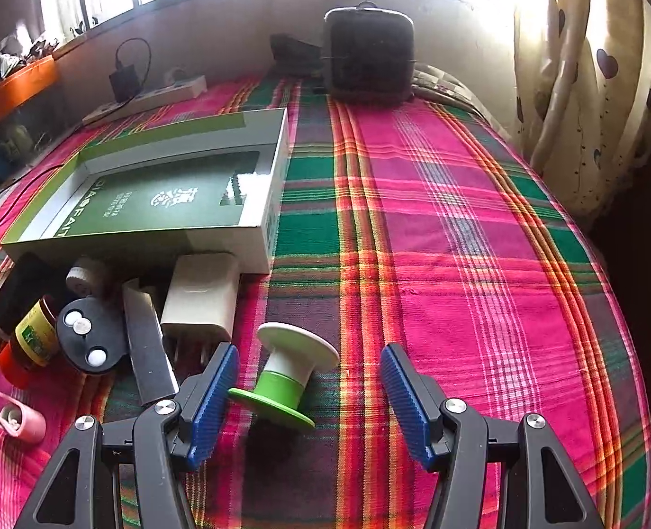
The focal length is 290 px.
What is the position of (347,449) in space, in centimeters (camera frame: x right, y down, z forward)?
(1.0, 7.3, 9.8)

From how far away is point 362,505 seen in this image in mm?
83

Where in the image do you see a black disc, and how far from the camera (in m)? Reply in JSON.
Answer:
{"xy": [88, 334], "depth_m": 0.107}

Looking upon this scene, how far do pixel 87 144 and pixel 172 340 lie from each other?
0.440 metres

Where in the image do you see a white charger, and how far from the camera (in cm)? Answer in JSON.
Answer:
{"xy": [202, 296], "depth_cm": 12.2}

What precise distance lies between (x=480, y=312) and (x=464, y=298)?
12 mm

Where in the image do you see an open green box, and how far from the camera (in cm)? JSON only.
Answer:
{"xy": [167, 199], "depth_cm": 19.8}

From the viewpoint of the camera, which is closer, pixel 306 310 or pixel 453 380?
pixel 453 380

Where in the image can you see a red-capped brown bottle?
(27, 342)

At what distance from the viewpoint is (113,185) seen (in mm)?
220

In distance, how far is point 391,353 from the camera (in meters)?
0.107

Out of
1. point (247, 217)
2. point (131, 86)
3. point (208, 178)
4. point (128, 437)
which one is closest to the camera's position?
point (128, 437)

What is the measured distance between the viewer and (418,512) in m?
0.079

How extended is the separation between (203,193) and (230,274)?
100 mm

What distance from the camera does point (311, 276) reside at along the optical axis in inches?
6.05

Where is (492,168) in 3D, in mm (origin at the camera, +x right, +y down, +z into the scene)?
(164, -94, 241)

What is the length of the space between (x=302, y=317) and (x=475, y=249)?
0.117 metres

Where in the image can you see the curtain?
(593, 76)

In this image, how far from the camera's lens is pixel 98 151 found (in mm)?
224

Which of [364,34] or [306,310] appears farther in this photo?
[364,34]

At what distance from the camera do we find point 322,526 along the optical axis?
0.251 ft

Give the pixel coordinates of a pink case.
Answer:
[22, 420]

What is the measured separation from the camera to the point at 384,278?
15.3cm
